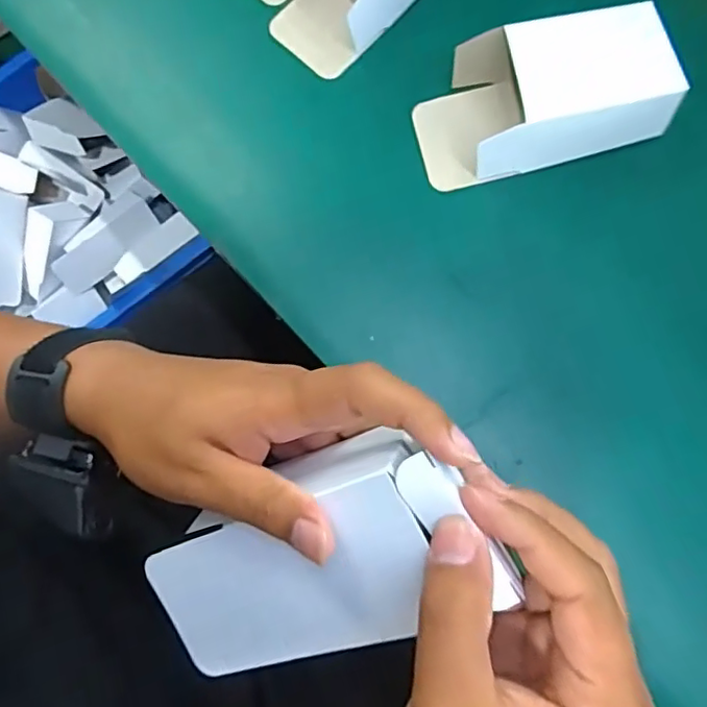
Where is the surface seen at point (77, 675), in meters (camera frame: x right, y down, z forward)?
(-0.130, 0.151, 0.286)

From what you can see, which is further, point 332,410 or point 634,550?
point 634,550

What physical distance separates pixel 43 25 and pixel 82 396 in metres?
0.314

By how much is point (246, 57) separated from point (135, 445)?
28.9 cm

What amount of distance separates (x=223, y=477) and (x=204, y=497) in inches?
0.50

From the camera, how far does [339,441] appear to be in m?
0.259

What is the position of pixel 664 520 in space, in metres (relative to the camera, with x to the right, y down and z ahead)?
(0.172, 0.092, 0.347)

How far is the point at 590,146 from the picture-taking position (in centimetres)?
37.1

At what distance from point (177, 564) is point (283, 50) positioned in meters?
0.328

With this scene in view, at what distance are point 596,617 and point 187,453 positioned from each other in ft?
0.491

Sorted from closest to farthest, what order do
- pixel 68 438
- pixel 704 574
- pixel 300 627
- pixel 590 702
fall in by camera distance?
pixel 590 702, pixel 300 627, pixel 68 438, pixel 704 574

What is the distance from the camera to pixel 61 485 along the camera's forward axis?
0.274 metres

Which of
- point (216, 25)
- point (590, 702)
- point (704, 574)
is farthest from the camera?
point (216, 25)

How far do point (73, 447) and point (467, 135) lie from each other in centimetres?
29.5

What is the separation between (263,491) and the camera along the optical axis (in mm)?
223

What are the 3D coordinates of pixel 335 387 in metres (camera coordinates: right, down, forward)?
(-0.007, 0.012, 0.216)

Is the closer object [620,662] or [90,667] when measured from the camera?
[620,662]

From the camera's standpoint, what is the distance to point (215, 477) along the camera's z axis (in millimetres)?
229

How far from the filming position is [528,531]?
19.8 cm

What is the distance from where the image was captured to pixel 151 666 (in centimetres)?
32.0

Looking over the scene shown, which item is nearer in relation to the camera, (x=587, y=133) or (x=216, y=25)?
(x=587, y=133)

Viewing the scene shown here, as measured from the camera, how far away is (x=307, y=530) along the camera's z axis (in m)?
0.213

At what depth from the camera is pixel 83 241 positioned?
2.481 ft
